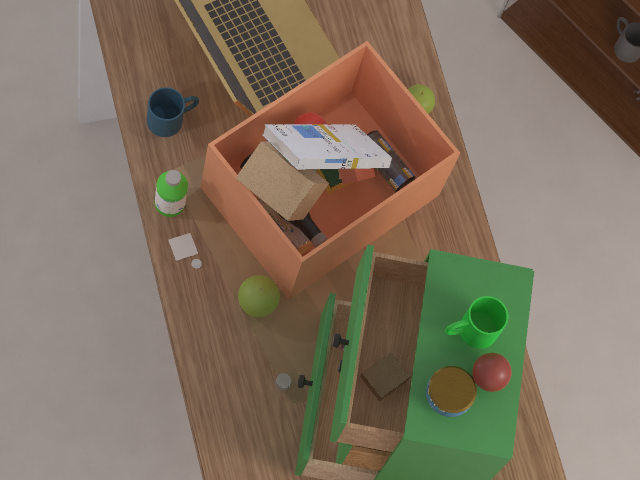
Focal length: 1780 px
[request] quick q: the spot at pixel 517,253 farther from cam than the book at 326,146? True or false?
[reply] true
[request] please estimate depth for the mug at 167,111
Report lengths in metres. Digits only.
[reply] 3.71
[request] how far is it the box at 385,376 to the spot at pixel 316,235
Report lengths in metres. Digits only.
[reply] 0.42
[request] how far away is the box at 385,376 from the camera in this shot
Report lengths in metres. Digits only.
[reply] 3.23
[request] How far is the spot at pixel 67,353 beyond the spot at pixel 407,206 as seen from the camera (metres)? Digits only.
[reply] 0.67
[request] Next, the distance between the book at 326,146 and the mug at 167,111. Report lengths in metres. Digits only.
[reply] 0.43
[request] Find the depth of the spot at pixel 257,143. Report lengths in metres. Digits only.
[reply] 3.64
